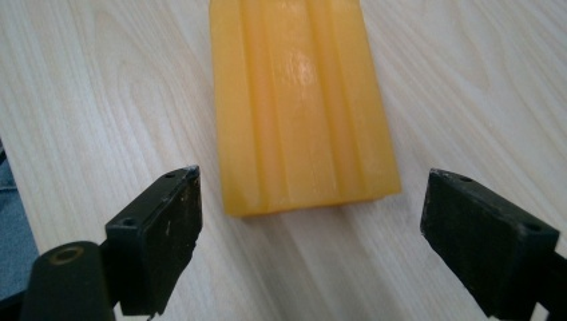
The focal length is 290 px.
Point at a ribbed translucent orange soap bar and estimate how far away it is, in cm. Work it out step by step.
Position in the image: (305, 154)
Endpoints: (217, 109), (379, 93)
Apparent size = sqrt((379 - 217)^2 + (109 - 93)^2) = 163 px
Actual size: about 7.1 cm
Distance from the camera = focal length * actual size / apparent size = 290 * 7.1 / 163 = 12.6 cm
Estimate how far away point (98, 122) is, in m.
0.152
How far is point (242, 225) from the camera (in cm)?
14.1
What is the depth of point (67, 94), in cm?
15.6
